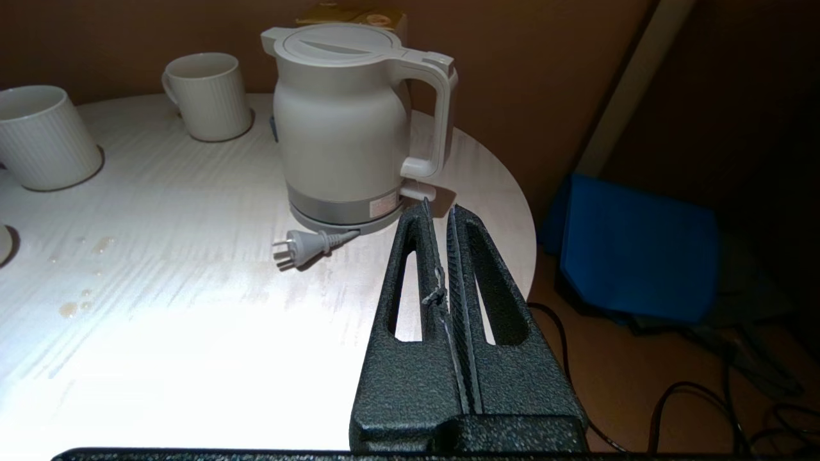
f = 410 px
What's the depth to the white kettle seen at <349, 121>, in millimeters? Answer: 361 mm
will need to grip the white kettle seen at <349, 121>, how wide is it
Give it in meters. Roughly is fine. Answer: 0.17 m
